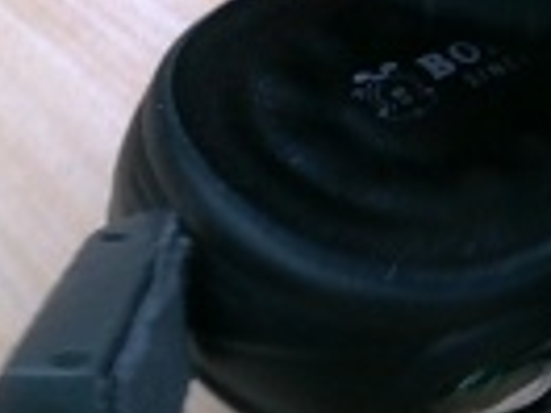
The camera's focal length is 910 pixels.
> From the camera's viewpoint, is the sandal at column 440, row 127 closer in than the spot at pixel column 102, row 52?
Yes
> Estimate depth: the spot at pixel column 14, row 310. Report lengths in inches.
5.9 in
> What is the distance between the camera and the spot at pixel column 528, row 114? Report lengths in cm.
10.6 cm
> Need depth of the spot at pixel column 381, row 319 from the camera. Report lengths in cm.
8.9 cm
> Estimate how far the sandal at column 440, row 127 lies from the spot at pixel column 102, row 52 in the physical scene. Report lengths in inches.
3.9 in
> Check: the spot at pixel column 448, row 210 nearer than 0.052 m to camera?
No
